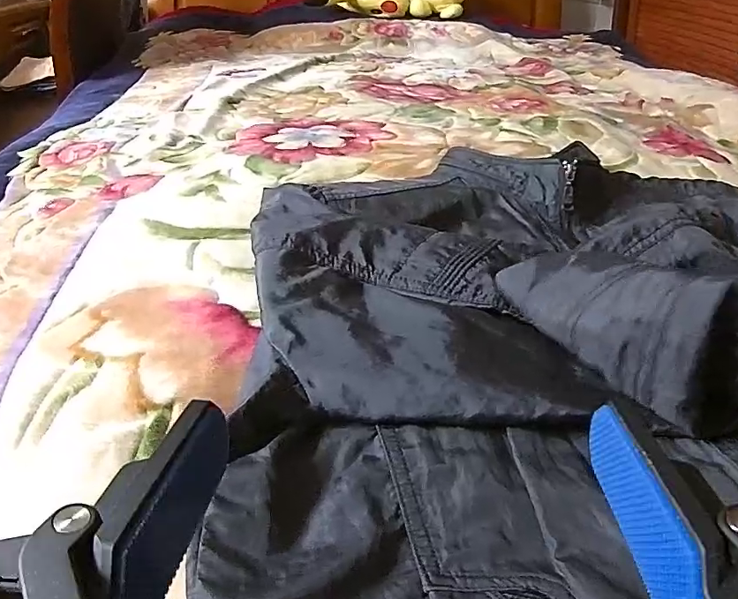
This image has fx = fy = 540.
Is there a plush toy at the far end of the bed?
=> Yes, a plush toy is partly visible at the far end of the bed.
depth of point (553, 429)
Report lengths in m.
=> 0.247
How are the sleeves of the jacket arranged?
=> Folded across the front
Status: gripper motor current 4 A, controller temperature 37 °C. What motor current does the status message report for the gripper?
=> The reported gripper motor current is 4 A.
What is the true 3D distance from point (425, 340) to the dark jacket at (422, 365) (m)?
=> 0.019
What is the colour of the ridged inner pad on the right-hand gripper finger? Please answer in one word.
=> Blue
